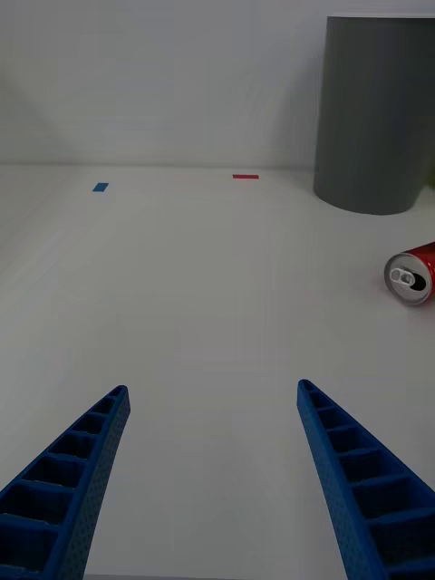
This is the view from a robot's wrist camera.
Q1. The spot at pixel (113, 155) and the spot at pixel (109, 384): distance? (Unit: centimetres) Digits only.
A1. 50.1

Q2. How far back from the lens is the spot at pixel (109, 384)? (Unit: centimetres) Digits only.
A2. 27.5

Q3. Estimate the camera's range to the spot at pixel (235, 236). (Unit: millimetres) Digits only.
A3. 460

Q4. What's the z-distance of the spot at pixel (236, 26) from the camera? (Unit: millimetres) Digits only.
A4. 528

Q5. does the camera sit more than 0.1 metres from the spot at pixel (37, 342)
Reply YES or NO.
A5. YES

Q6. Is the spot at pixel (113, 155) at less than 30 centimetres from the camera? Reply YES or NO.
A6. NO

